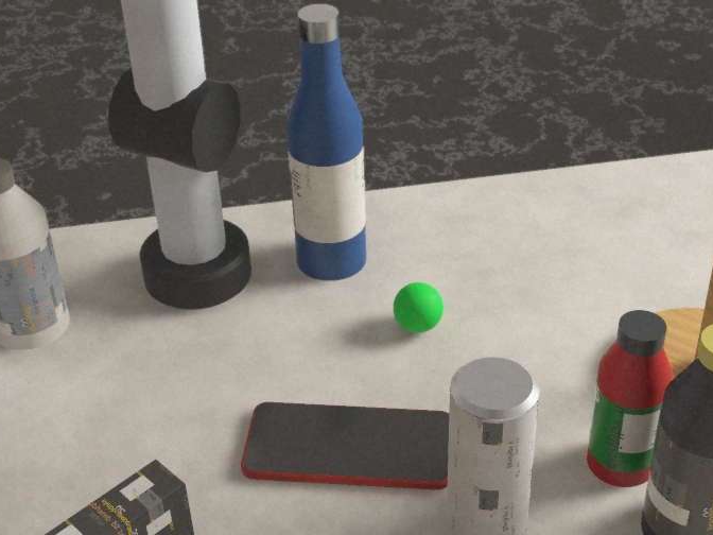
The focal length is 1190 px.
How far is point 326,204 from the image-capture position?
95.3 centimetres

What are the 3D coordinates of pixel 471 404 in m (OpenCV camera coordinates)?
(0.067, 0.080, 0.698)

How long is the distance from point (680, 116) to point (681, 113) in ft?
0.047

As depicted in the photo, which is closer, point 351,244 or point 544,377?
point 544,377

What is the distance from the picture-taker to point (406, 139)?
103.84 inches

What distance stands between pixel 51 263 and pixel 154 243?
98 mm

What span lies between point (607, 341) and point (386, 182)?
1.600 metres

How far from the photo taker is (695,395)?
2.283ft

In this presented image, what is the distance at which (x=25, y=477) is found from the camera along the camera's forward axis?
0.842 meters

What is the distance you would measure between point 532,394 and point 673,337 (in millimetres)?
254

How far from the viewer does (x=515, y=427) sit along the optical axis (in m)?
0.700

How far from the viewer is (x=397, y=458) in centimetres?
83.5

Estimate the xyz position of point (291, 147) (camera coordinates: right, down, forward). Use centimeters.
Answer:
(-5.1, -9.5, 93.8)

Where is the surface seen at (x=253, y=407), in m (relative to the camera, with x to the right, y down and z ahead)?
(-0.077, 0.104, 0.889)

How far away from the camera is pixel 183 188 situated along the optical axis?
92.3 centimetres

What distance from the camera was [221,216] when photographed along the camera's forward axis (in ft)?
3.177

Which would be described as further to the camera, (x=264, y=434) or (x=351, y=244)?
(x=351, y=244)

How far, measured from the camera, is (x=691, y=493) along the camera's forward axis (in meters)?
0.727

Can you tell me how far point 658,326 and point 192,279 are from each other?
38.1 centimetres

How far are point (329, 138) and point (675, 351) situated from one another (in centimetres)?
30.9
